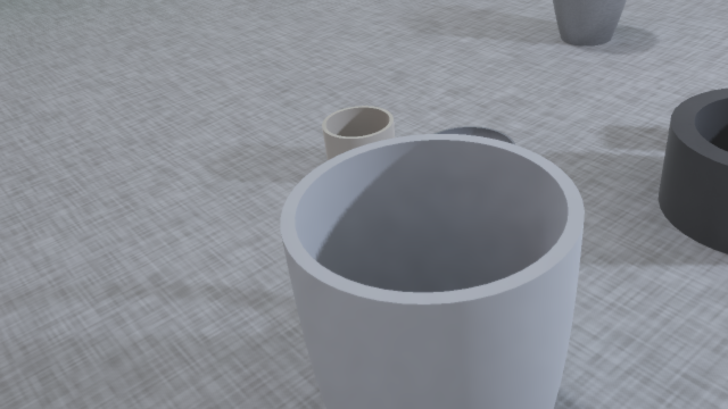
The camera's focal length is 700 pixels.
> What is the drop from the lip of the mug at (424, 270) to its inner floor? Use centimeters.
around 9.4 centimeters
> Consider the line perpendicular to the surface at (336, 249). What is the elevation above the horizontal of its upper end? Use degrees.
around 2 degrees
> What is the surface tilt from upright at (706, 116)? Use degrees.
around 0 degrees
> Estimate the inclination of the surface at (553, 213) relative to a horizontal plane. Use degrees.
around 90 degrees
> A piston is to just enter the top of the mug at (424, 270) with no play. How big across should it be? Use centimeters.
around 8.9 centimeters
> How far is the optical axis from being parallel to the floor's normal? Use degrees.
around 57 degrees
